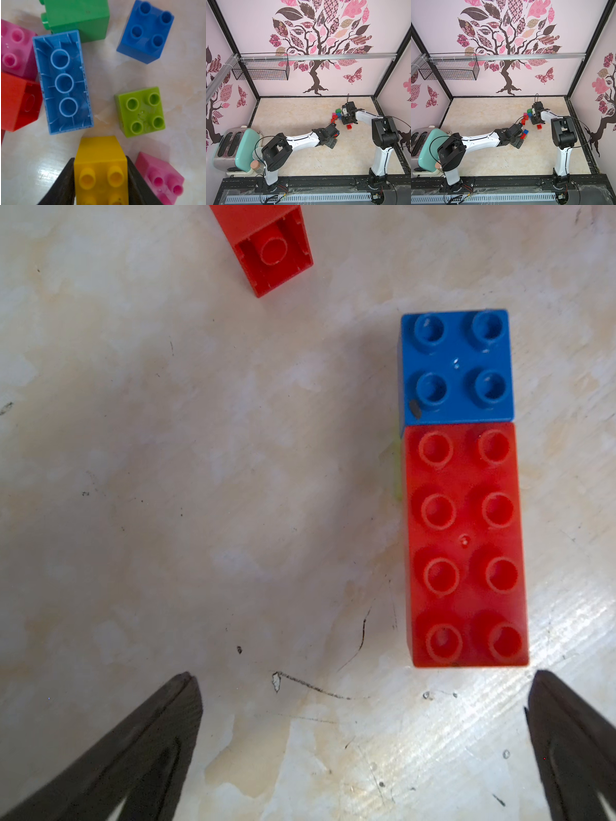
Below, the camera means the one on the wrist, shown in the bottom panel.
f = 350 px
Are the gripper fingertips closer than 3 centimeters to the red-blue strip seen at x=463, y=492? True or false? false
